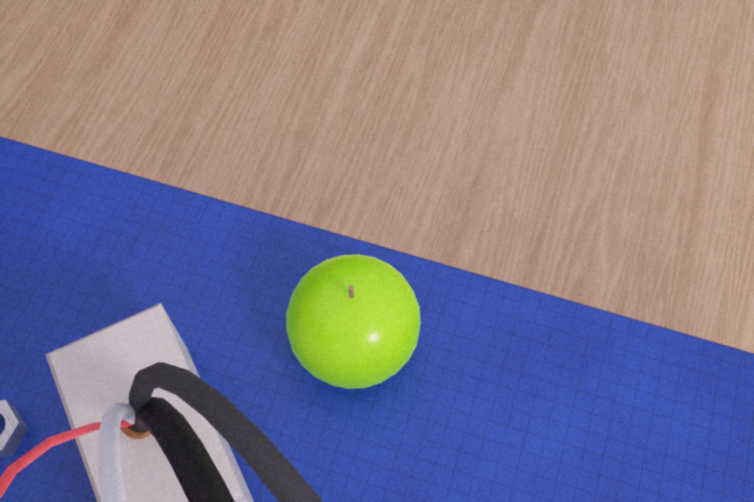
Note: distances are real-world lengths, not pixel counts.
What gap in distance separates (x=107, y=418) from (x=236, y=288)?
0.191 meters

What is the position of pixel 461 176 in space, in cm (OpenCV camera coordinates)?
(13.5, -12.0, 135.1)

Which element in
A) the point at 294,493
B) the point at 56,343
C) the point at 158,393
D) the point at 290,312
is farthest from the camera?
the point at 56,343

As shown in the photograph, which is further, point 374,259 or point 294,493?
point 374,259

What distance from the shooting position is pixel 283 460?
0.221 meters

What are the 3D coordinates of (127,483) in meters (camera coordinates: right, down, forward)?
(-0.107, 0.100, 0.361)

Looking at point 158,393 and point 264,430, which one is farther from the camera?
point 264,430

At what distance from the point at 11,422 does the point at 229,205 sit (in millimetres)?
166

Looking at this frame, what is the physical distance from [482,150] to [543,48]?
24.2cm

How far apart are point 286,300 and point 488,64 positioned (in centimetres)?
106.9

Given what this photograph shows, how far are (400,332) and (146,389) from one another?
0.140 m

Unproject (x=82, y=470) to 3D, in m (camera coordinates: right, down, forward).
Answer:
(-0.150, 0.112, 0.429)

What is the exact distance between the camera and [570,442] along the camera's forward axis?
0.435 metres

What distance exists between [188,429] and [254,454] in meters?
0.097

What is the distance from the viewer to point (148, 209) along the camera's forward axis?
498mm

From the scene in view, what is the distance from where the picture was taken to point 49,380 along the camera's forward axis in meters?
0.451

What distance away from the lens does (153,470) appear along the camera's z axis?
1.194ft

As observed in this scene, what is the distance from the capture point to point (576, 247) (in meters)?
1.293

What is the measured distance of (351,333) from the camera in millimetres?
399

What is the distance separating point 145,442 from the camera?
36.9cm

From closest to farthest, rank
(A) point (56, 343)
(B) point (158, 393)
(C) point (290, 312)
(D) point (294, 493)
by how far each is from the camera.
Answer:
(D) point (294, 493) → (B) point (158, 393) → (C) point (290, 312) → (A) point (56, 343)

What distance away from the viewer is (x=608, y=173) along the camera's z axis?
53.25 inches
